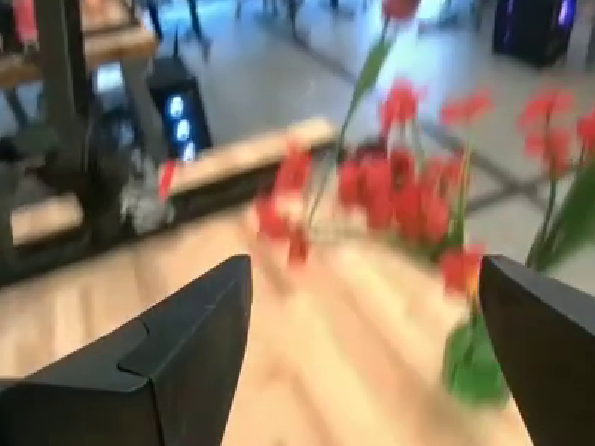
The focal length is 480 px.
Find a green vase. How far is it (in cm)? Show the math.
Location: (475, 382)
Opposite edges: (454, 327), (483, 406)
Apparent span = sqrt((483 - 454)^2 + (406 - 327)^2) = 84 px
Physical span ≈ 7.2 cm
Distance = focal length * physical span / apparent span = 480 * 7.2 / 84 = 41.1 cm
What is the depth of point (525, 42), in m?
3.180
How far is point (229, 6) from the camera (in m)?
4.286
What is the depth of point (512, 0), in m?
3.162
